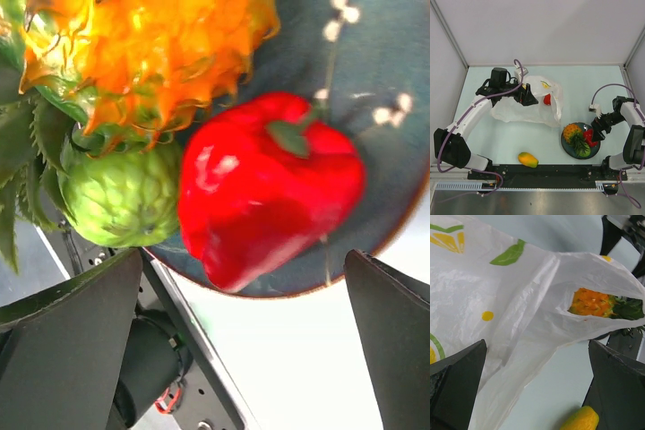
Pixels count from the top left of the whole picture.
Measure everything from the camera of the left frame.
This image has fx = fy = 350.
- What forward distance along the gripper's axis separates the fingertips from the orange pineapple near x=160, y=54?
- 3.2 centimetres.
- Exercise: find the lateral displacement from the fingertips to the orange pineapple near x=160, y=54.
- Left by 2.5 centimetres.
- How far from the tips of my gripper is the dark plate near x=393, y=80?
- 10.1 centimetres.
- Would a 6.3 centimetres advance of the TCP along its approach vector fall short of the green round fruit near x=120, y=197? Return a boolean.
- False
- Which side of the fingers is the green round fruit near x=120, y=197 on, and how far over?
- Left by 5.6 centimetres.
